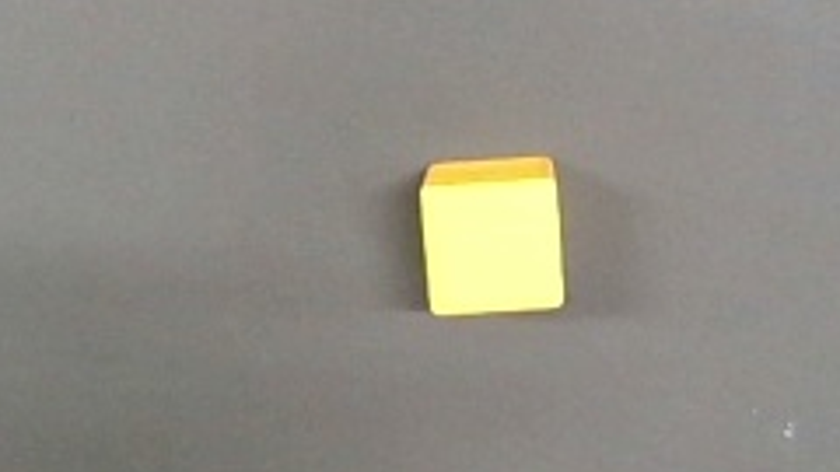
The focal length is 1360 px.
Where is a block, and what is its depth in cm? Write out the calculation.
Pixel: (491, 239)
Edge pixels: (420, 243), (560, 232)
Apparent size = sqrt((560 - 420)^2 + (243 - 232)^2) = 140 px
Physical size: about 5.1 cm
Distance = focal length * physical size / apparent size = 1360 * 5.1 / 140 = 49.5 cm
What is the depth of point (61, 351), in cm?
56.6
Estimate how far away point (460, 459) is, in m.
0.569
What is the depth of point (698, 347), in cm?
55.6
